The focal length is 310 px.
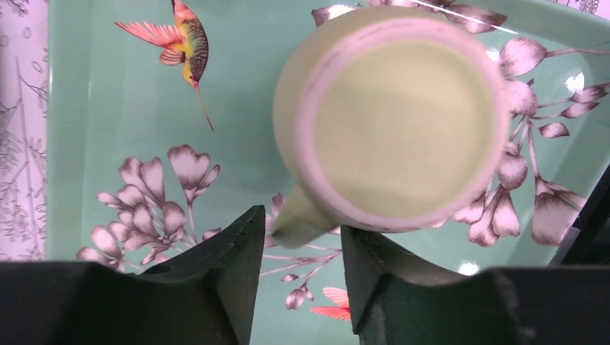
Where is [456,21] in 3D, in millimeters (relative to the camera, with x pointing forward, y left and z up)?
(164, -80, 83)

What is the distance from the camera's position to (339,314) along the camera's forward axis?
0.730 feet

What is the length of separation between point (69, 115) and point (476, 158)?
0.694 feet

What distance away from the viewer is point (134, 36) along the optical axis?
0.17 m

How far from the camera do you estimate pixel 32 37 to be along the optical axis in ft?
0.57

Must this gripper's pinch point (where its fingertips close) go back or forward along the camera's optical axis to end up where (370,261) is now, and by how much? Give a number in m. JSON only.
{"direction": "back", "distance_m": 0.063}

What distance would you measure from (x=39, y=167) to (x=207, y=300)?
0.20 metres

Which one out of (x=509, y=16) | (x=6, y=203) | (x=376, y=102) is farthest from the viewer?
(x=6, y=203)

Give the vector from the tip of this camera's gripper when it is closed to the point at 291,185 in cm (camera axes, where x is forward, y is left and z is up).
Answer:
(4.4, 0.7, 1.3)

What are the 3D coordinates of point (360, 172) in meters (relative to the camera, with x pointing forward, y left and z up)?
(0.084, -0.015, 0.001)

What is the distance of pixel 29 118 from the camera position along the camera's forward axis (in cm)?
18.9

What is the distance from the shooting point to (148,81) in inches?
6.96

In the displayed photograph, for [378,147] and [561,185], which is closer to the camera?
[378,147]

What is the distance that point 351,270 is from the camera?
0.396ft

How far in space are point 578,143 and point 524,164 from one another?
31 mm

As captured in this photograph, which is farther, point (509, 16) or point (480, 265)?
point (480, 265)

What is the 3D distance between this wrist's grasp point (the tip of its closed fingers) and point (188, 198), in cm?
8.8

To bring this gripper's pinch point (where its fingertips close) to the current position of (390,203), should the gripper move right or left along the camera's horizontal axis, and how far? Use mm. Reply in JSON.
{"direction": "right", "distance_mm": 26}

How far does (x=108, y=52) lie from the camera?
17.3 centimetres

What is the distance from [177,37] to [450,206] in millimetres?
163

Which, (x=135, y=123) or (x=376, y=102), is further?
(x=135, y=123)

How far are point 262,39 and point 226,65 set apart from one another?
0.03 meters

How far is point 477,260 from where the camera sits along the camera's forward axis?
208mm

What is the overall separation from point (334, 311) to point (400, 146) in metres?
0.18

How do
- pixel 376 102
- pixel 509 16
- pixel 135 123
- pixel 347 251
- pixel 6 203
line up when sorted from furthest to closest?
pixel 6 203
pixel 135 123
pixel 509 16
pixel 347 251
pixel 376 102

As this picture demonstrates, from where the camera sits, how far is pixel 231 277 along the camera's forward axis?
88mm

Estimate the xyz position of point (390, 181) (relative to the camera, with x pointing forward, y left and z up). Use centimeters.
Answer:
(8.4, -2.3, -0.2)
